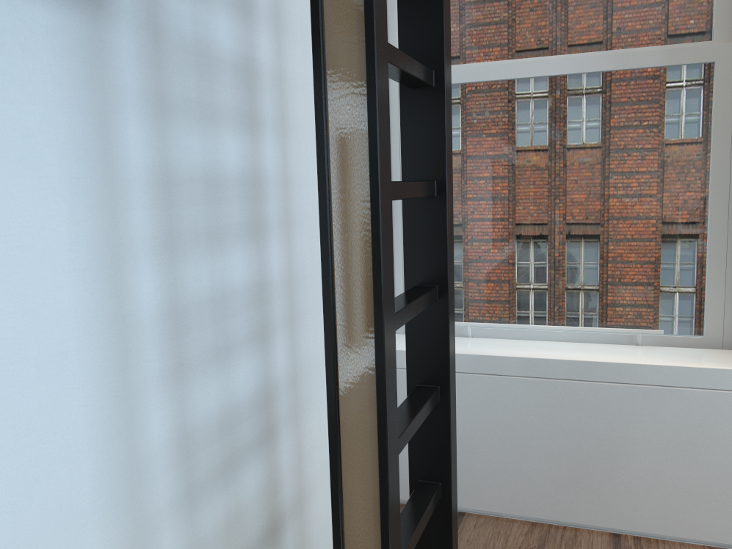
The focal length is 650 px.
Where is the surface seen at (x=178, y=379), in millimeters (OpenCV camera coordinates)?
(-428, 240, 1483)

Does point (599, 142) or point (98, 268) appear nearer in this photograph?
point (98, 268)

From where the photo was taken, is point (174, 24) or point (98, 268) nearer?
point (98, 268)

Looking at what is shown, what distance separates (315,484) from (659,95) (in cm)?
196

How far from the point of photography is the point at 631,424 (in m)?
2.43

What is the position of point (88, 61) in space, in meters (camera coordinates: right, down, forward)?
(-0.52, -0.40, 1.21)

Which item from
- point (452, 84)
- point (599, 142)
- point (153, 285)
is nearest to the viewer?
point (153, 285)

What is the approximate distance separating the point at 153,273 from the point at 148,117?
12.9 inches

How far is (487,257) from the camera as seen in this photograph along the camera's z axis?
2.86 meters

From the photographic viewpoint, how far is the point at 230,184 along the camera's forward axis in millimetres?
1677

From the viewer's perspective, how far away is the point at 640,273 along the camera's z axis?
266cm

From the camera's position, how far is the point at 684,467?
2386 millimetres

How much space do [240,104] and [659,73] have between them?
1719 mm

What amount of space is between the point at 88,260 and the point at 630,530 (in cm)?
223

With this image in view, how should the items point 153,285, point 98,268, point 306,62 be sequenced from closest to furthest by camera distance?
point 98,268 → point 153,285 → point 306,62

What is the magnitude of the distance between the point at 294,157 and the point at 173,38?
63 cm

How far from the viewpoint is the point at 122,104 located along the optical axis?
130 cm

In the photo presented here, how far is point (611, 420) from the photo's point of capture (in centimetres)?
245

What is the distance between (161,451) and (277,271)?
2.18 feet

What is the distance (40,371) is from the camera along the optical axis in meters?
1.12

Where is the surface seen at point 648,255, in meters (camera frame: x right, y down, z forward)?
(1.15, -0.08, 2.64)

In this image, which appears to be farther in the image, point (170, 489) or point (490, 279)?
point (490, 279)

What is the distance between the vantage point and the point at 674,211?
258cm
